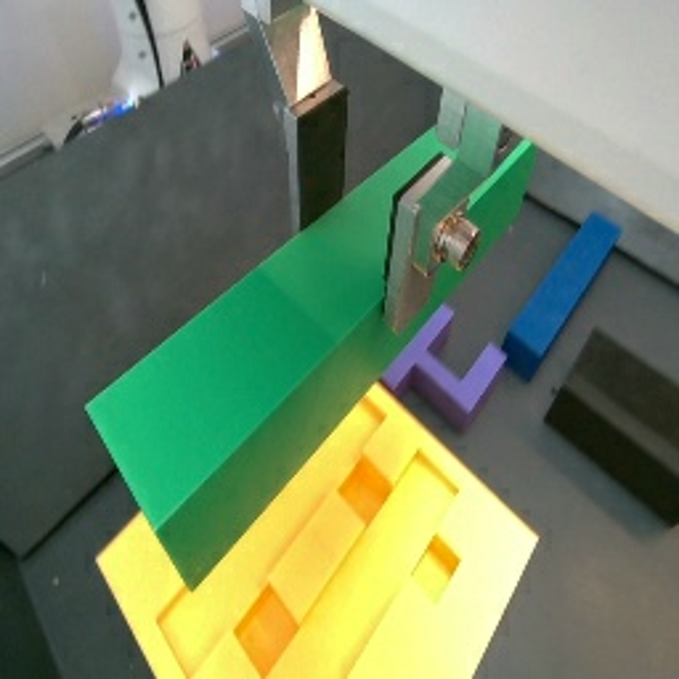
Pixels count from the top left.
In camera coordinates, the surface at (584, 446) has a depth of 386 mm.
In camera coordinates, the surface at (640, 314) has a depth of 474 mm.
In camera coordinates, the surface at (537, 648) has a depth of 317 mm.
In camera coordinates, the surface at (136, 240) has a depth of 400 mm.
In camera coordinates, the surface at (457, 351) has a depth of 455 mm.
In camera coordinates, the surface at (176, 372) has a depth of 134 mm.
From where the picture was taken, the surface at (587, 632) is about 321 mm away.
